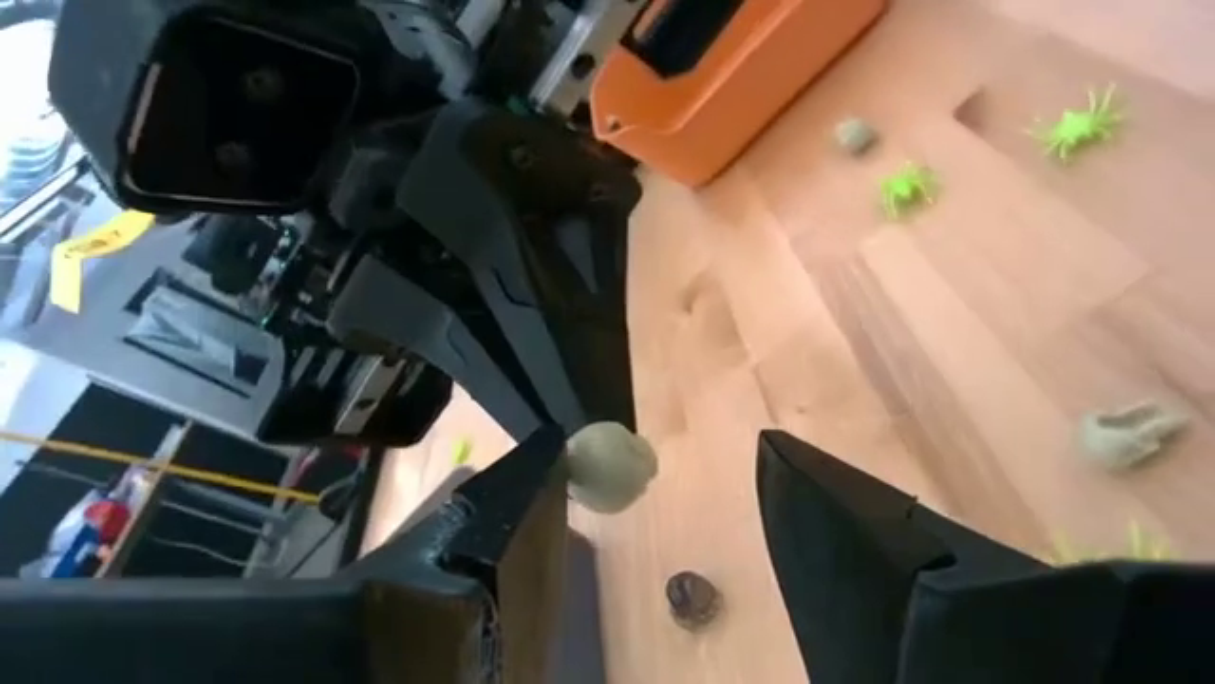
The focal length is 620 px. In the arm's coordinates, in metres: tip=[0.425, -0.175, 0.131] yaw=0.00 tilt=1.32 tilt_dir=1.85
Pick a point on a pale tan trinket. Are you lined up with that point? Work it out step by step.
Pale tan trinket: pixel (608, 466)
Where the gripper would land, going straight down: (1010, 661)
Gap right in the image ≈ -0.013 m
Gap up in the image ≈ 0.004 m
Image right, in the arm's axes = (cos(yaw), sin(yaw)) = (cos(0.00), sin(0.00)) = (1.000, 0.000)
Image up, in the arm's axes = (-sin(yaw), cos(yaw)) = (0.000, 1.000)
Move = gap right × image right + gap up × image up = -0.013 × (1.000, 0.000) + 0.004 × (0.000, 1.000) = (-0.013, 0.004) m
Target = tip + move = (0.425, -0.175) + (-0.013, 0.004) = (0.412, -0.171) m
Length of the move = √((-0.013)² + 0.004²) = 0.014 m
Lined up (within 0.02 m)? 0.014 < 0.02, so yes
